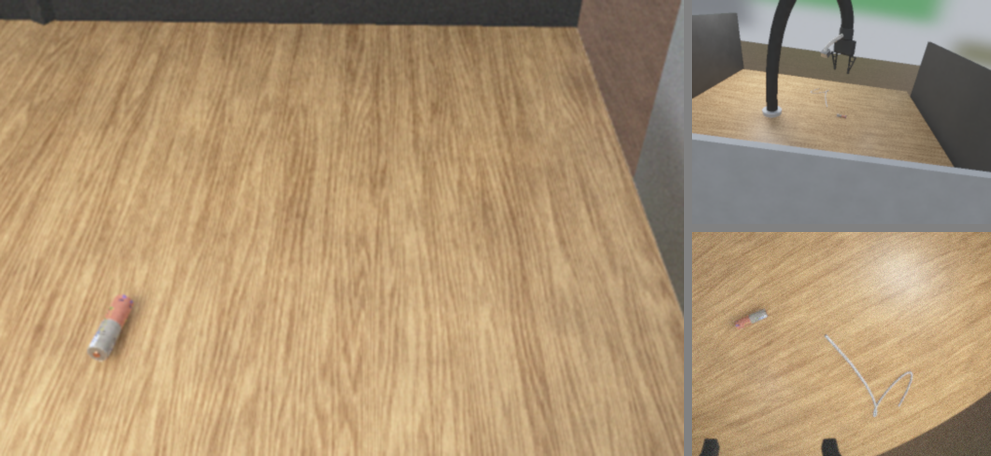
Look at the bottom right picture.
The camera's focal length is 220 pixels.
- the surface at x=700, y=334 camera depth: 0.301 m.
- the surface at x=973, y=334 depth from viewpoint: 0.453 m.
- distance from camera to the battery near x=752, y=318: 0.302 m.
- real distance the battery near x=752, y=318 to the surface at x=882, y=314: 0.211 m.
- depth margin the surface at x=954, y=427 over the surface at x=836, y=342: 1.588 m.
- more distant of the surface at x=882, y=314 / the surface at x=698, y=341: The surface at x=882, y=314.
